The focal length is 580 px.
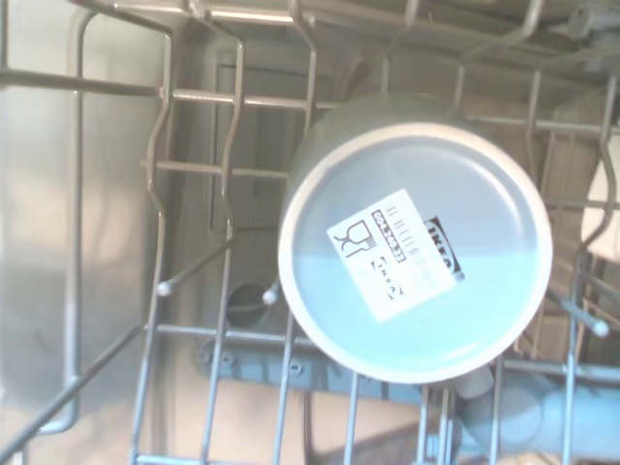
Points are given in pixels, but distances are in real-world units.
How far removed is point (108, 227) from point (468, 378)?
22.5cm

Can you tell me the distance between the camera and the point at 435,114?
0.168 metres

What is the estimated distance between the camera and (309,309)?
0.169 meters

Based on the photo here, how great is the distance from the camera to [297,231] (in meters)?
0.166

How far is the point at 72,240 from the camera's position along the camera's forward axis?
32.2 cm

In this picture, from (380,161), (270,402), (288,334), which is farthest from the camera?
(270,402)

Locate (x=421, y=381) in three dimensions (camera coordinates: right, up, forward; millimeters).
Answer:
(30, -42, 169)

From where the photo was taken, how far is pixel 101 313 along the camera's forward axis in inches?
13.51

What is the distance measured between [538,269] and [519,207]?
18mm

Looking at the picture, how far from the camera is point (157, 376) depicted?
357 millimetres

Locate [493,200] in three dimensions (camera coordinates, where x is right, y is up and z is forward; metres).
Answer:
(0.049, 0.010, 0.162)

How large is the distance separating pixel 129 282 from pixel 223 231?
62 mm

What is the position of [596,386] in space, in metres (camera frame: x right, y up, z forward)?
(0.131, -0.071, 0.276)

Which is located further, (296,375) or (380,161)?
(296,375)

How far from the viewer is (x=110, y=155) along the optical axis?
32.6 cm

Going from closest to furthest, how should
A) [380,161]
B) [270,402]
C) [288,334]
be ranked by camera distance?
[380,161]
[288,334]
[270,402]

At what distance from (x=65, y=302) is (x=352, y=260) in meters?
0.229

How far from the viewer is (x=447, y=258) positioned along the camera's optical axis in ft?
0.549

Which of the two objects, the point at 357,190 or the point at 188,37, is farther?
the point at 188,37

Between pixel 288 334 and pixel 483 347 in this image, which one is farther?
pixel 288 334

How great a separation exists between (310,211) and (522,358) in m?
0.156

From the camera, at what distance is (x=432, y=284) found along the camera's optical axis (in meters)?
0.169

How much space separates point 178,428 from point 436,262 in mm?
261
